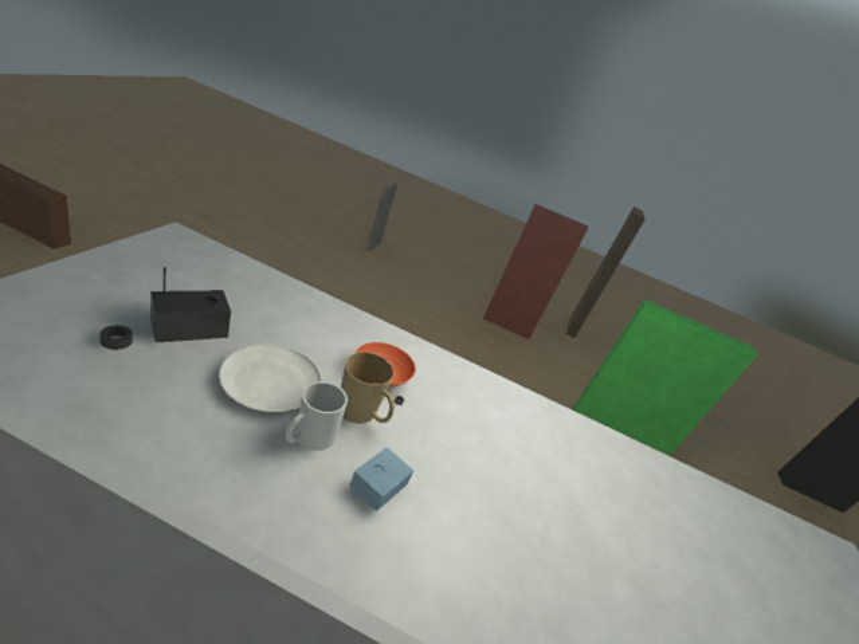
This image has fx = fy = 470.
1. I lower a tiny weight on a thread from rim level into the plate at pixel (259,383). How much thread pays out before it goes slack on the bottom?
about 15 millimeters
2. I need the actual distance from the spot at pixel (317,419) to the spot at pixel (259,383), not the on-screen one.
about 194 millimeters
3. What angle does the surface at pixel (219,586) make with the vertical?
about 0 deg
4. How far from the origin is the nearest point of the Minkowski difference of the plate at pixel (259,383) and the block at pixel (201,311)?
about 62 millimeters
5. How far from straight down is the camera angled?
about 59 deg
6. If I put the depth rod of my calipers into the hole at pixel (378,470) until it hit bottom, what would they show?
about 3 millimeters
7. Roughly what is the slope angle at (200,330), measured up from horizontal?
about 90 deg
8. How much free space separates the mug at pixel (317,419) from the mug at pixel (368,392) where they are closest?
about 25 millimeters
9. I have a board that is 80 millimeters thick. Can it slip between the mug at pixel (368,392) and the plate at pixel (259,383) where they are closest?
nope
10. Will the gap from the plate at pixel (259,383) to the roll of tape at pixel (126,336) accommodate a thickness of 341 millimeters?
nope
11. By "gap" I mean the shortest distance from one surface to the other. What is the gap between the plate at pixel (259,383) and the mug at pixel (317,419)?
about 17 millimeters
